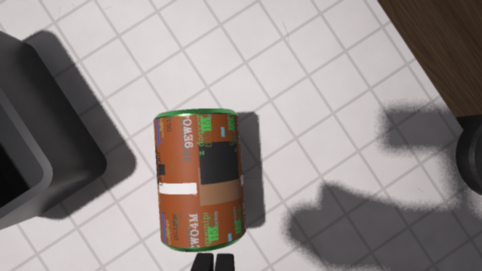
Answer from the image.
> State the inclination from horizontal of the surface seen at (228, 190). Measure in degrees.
42°
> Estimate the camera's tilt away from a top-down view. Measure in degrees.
2°
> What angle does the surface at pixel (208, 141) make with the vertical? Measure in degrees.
71°
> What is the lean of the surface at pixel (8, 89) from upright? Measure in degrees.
0°
